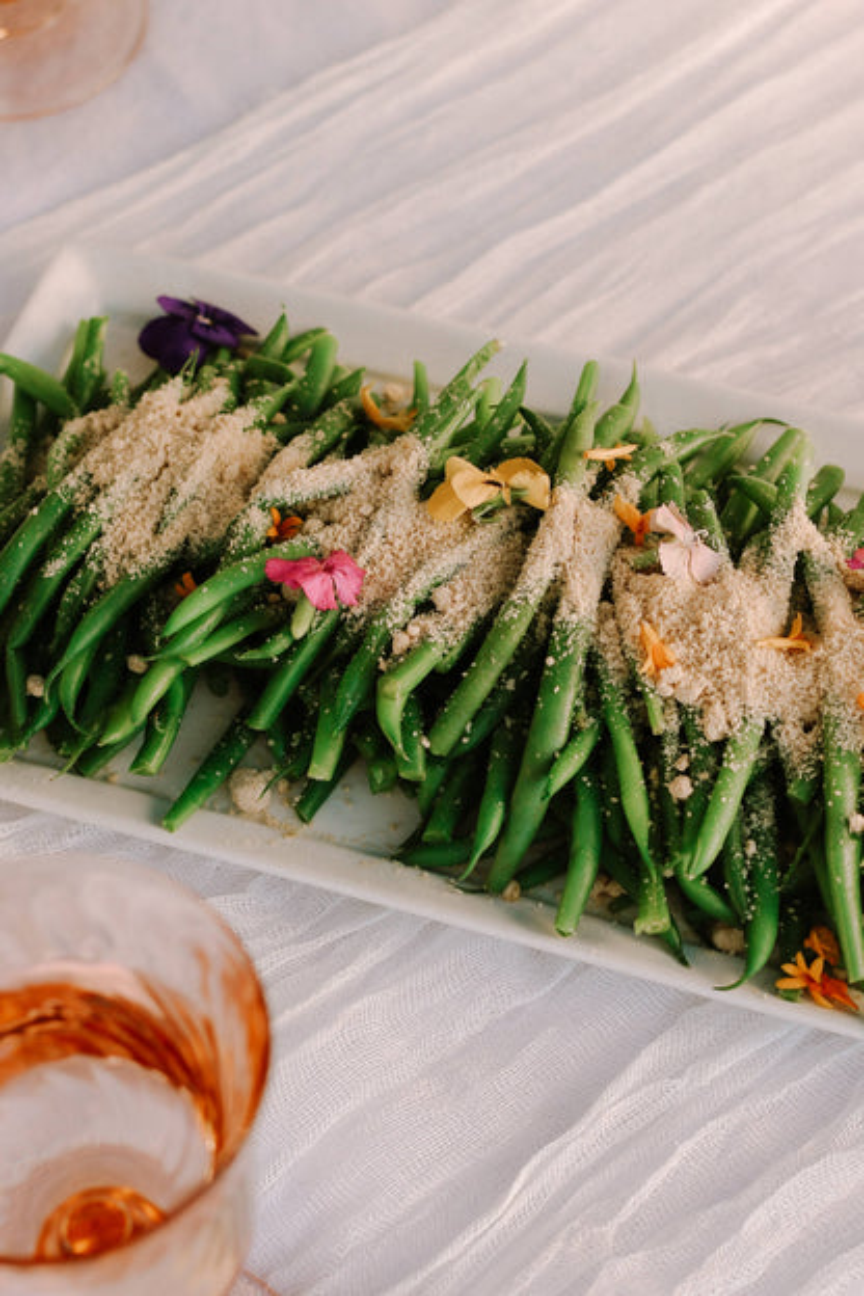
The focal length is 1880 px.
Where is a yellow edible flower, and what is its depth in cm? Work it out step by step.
Pixel: (487, 487)
Edge pixels: (430, 495), (547, 478)
Span in the image = sqrt((547 - 430)**2 + (495 - 478)**2) = 118 px
True span ~ 3.3 cm
Distance = focal length * true span / span in the image = 1880 * 3.3 / 118 = 52.6 cm
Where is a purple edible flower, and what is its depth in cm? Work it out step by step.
Pixel: (190, 333)
Edge pixels: (138, 341), (254, 329)
Span in the image = sqrt((254 - 138)**2 + (341 - 329)**2) = 117 px
True span ~ 3.8 cm
Distance = focal length * true span / span in the image = 1880 * 3.8 / 117 = 61.1 cm
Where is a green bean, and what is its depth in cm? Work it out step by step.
Pixel: (634, 804)
Edge pixels: (599, 657), (659, 933)
Span in the image = sqrt((659 - 599)**2 + (933 - 657)**2) = 282 px
True span ~ 7.6 cm
Distance = focal length * true span / span in the image = 1880 * 7.6 / 282 = 50.7 cm
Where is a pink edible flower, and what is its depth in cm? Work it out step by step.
Pixel: (320, 578)
Edge pixels: (264, 570), (360, 584)
Span in the image = sqrt((360 - 264)**2 + (584 - 570)**2) = 97 px
True span ~ 2.6 cm
Distance = focal length * true span / span in the image = 1880 * 2.6 / 97 = 50.4 cm
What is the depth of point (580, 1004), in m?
0.53
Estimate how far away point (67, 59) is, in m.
0.70
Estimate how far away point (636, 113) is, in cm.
68.8
